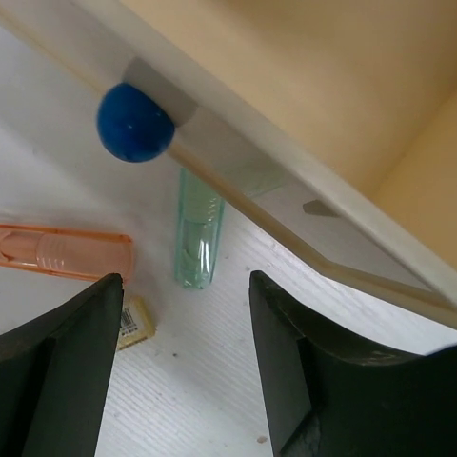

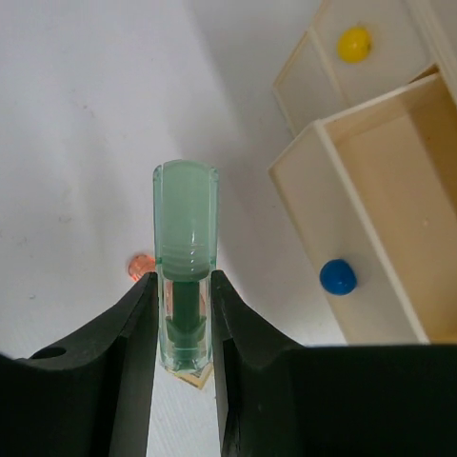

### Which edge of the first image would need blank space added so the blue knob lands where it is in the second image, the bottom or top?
top

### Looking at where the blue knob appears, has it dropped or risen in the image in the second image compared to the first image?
dropped

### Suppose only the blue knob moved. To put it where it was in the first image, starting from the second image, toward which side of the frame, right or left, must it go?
left

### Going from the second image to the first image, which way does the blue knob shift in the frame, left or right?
left

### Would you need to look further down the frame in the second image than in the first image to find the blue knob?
yes

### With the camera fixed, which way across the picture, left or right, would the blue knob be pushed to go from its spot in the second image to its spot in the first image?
left

